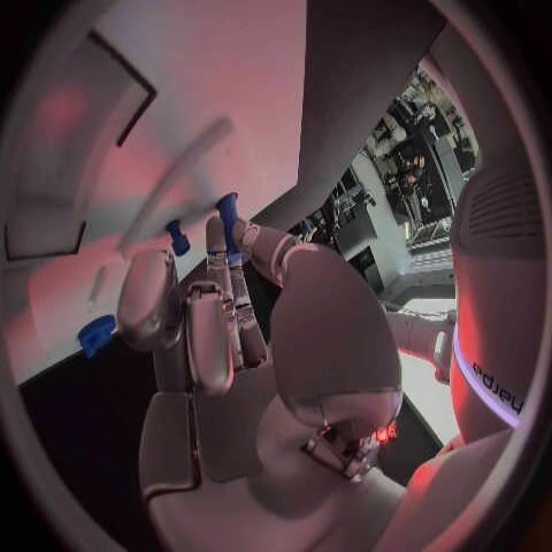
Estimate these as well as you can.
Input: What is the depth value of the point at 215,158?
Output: Roughly 0.085 m.
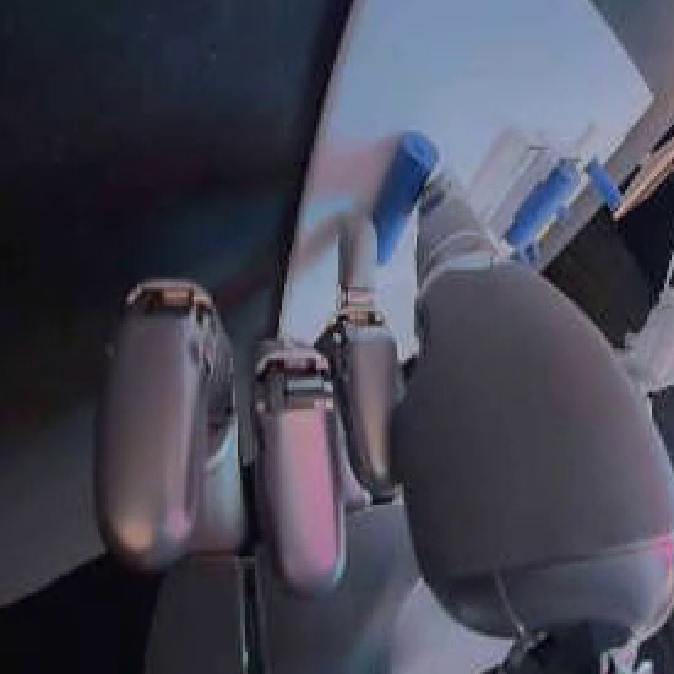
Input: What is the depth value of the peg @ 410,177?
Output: Roughly 0.106 m.
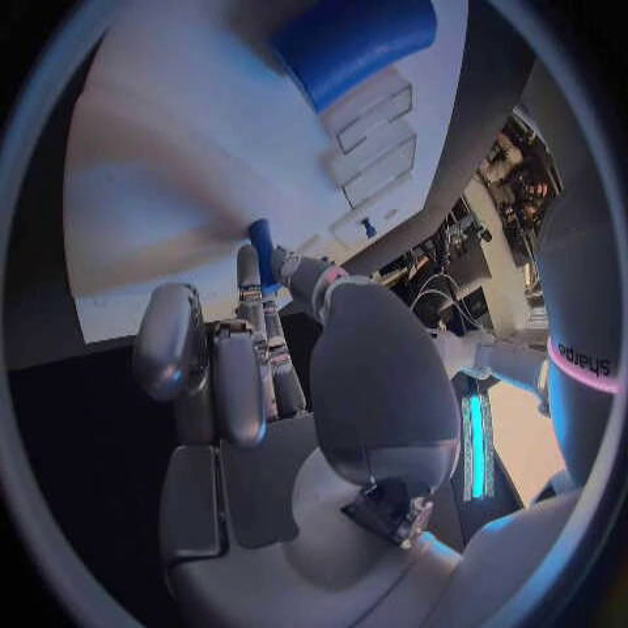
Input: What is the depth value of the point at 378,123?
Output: Roughly 0.081 m.
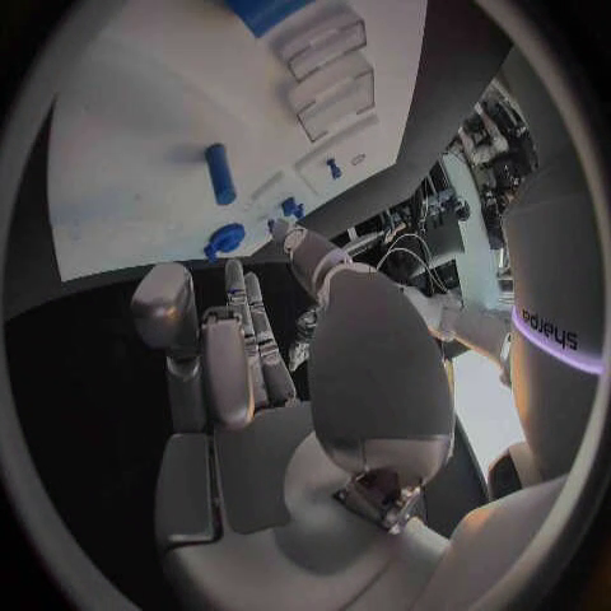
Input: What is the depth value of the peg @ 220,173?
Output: Roughly 0.102 m.
